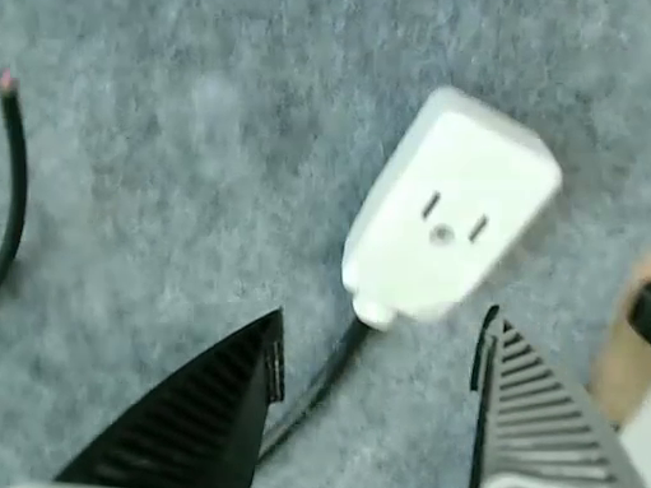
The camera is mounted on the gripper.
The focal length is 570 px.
* **depth reading for the spot at pixel column 413, row 167 (mm):** 115
* **the spot at pixel column 35, row 477 distance from viewpoint (mm):** 184
* **the spot at pixel column 73, row 365 / the spot at pixel column 35, row 477 distance (mm):** 48
* **est. distance the spot at pixel column 261, row 268 to the spot at pixel column 40, row 231 (mm):** 58
* **the spot at pixel column 261, row 268 distance from viewpoint (mm):** 153
* **the spot at pixel column 254, row 17 vs the spot at pixel column 40, row 231 nearer:** spot at pixel column 254, row 17
* **measured depth of the spot at pixel column 73, row 365 (mm):** 165
* **depth at the spot at pixel column 540, row 302 (mm):** 158
